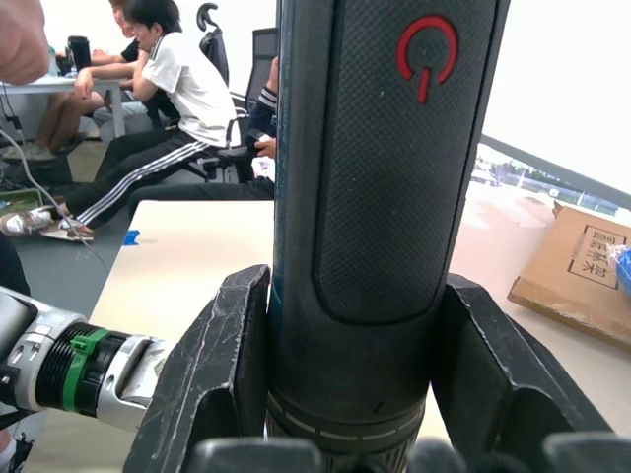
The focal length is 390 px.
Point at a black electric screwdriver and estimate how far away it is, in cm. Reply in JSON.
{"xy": [386, 78], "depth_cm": 5.5}
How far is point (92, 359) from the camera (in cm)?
23.5
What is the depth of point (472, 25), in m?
0.055
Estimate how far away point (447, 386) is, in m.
0.076
